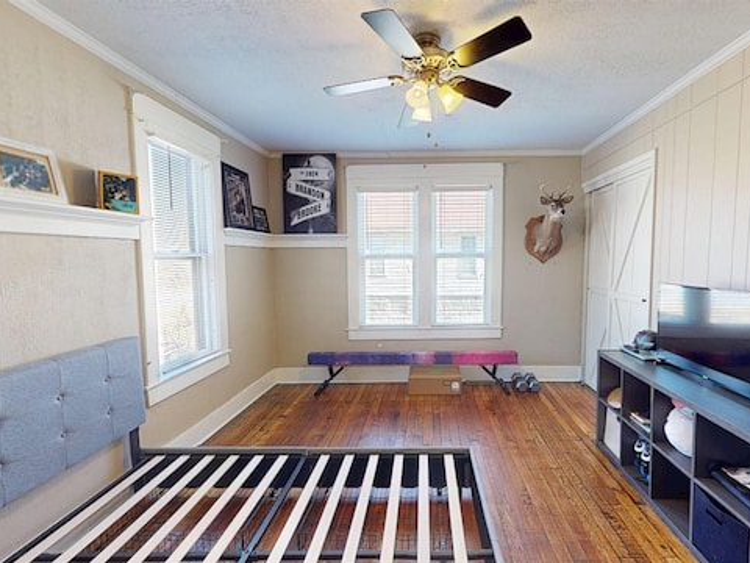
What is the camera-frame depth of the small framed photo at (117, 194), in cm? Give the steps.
Edges: (117, 172), (117, 211)
Actual span parallel to the image plane: about 21.2 cm
Span in the image = 211 - 172 = 39 px
Focal length: about 410 px
Depth = focal length * actual span / span in the image = 410 * 21.2 / 39 = 222.9 cm
